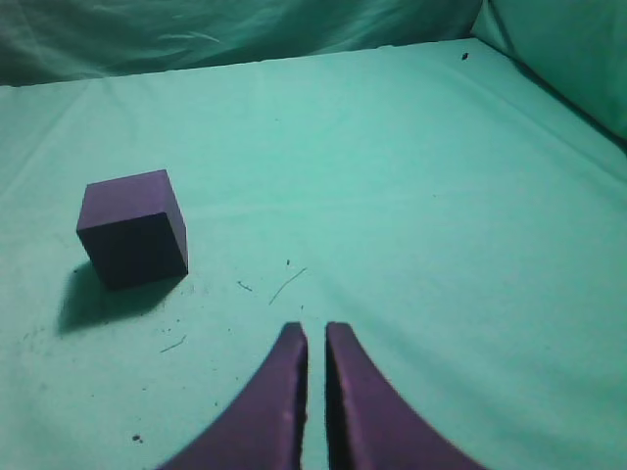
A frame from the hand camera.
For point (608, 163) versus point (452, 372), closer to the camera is point (452, 372).
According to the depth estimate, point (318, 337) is 287 mm from the camera.
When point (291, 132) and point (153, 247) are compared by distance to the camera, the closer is point (153, 247).
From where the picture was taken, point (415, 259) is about 333 mm away.
